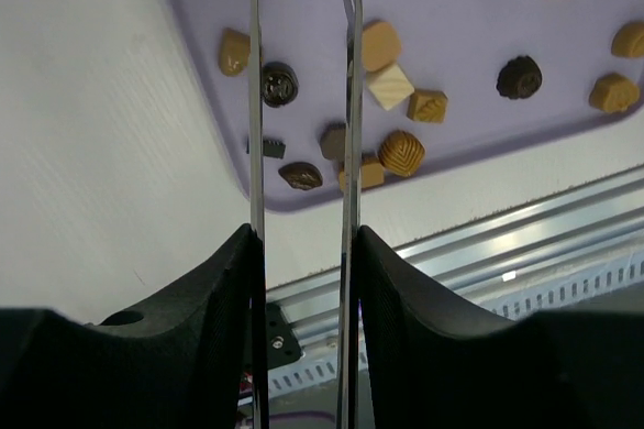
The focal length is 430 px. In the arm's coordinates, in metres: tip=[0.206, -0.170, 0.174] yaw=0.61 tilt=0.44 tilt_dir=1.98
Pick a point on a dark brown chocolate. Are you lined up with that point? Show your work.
Dark brown chocolate: pixel (519, 80)
Spot straight below the gripper: (283, 108)
Gap right in the image ≈ 0.154 m
Gap up in the image ≈ 0.020 m
Image right, in the arm's axes = (cos(yaw), sin(yaw)) = (cos(0.61), sin(0.61)) = (0.820, 0.573)
Image up, in the arm's axes = (-sin(yaw), cos(yaw)) = (-0.573, 0.820)
Move = gap right × image right + gap up × image up = 0.154 × (0.820, 0.573) + 0.020 × (-0.573, 0.820) = (0.115, 0.105) m
Target = tip + move = (0.206, -0.170) + (0.115, 0.105) = (0.321, -0.065) m
Distance to move = √(0.115² + 0.105²) = 0.156 m
Lined up (within 0.02 m)? 0.156 ≥ 0.02, so no
